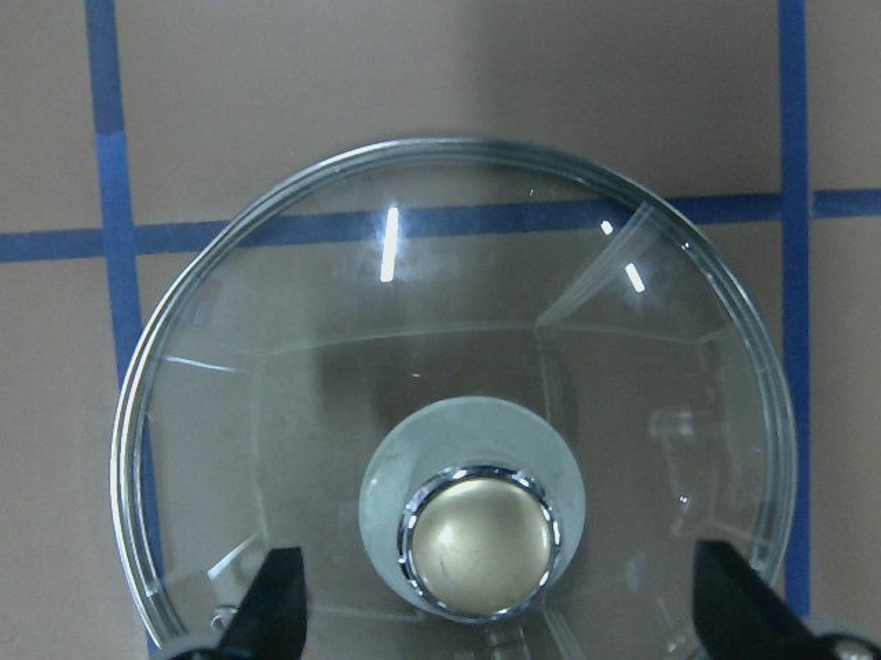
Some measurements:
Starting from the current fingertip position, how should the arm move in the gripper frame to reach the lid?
left by 0.7 cm, then up by 3.7 cm, then forward by 6.8 cm
